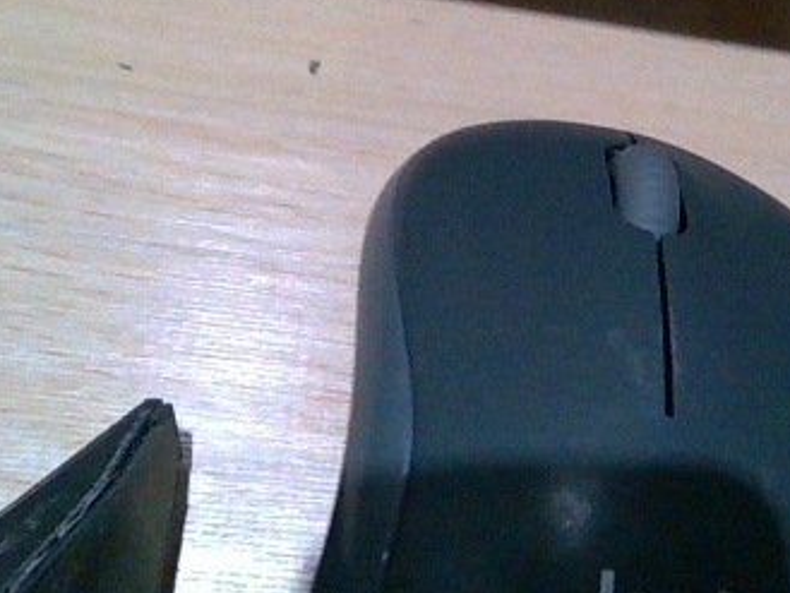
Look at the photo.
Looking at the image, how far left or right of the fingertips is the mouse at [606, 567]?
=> right by 0.1 inches
